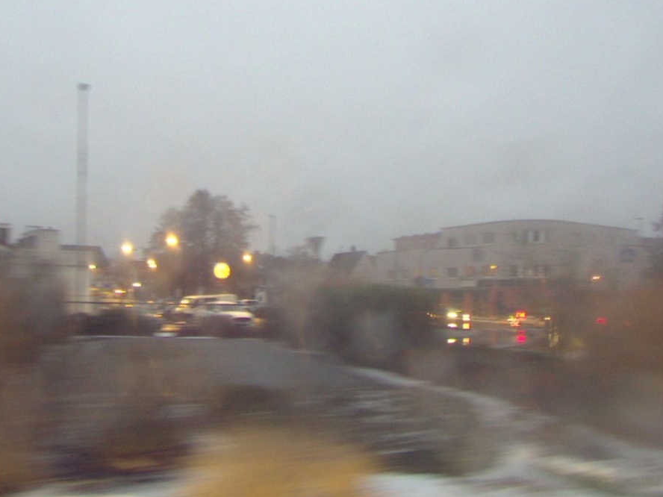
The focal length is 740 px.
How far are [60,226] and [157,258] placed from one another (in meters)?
20.4

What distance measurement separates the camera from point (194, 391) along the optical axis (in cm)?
493

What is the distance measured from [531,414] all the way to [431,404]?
94cm

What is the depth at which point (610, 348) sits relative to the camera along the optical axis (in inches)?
312

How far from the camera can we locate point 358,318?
381 inches

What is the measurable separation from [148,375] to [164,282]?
5547 cm

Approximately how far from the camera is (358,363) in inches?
366

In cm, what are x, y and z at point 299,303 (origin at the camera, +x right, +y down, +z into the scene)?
(-55, 88, 1248)

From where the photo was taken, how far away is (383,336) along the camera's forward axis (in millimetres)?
9661

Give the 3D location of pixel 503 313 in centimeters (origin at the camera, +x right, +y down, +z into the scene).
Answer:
(292, 111, 1365)

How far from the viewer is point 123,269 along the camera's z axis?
218ft

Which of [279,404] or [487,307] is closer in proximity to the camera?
[279,404]

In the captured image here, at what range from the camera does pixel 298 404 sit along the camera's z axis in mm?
5533

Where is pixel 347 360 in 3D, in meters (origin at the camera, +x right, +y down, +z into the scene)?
(0.18, 1.39, 9.56)

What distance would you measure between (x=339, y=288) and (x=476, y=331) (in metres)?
3.50

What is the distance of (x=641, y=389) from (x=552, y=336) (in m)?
5.60

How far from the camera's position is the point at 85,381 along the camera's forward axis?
472 centimetres

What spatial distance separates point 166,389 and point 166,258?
183 feet

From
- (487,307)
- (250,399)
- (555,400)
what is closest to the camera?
(250,399)

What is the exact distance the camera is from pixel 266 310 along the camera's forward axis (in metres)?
15.5

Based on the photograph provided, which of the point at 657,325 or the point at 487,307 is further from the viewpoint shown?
the point at 487,307

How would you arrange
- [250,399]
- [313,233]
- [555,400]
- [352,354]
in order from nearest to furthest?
[250,399] < [555,400] < [352,354] < [313,233]

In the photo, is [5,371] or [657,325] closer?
[5,371]
